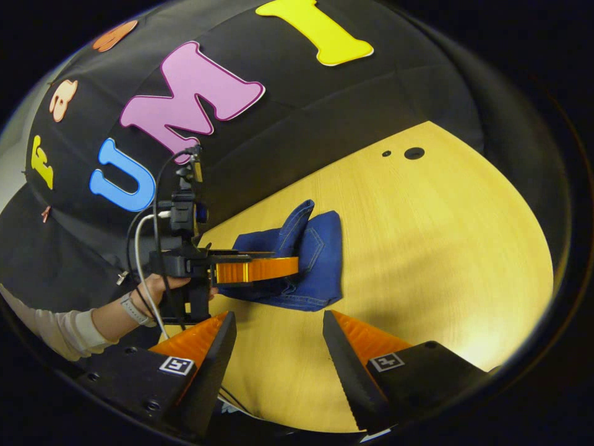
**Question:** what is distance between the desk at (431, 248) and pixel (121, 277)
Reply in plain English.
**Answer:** Pixel (121, 277) lies at a distance from the desk at (431, 248) of about 1308 mm.

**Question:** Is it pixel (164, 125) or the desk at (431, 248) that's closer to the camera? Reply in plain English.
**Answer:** Of pixel (164, 125) and the desk at (431, 248), the camera is closer to the desk at (431, 248).

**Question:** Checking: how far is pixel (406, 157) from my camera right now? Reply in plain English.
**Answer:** In this image, the depth of pixel (406, 157) is roughly 400 mm.

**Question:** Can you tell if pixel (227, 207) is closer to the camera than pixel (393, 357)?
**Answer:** nope

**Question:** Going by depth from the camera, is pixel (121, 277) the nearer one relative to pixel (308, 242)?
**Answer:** nope

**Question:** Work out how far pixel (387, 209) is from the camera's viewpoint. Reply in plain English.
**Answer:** The z-distance from the camera to pixel (387, 209) is 357 mm.

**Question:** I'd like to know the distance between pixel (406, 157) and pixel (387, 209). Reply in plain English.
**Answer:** The 3D distance between pixel (406, 157) and pixel (387, 209) comes to 178 mm.

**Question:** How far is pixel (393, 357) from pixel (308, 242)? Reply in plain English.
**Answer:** A straight line from pixel (393, 357) to pixel (308, 242) would be 304 mm long.

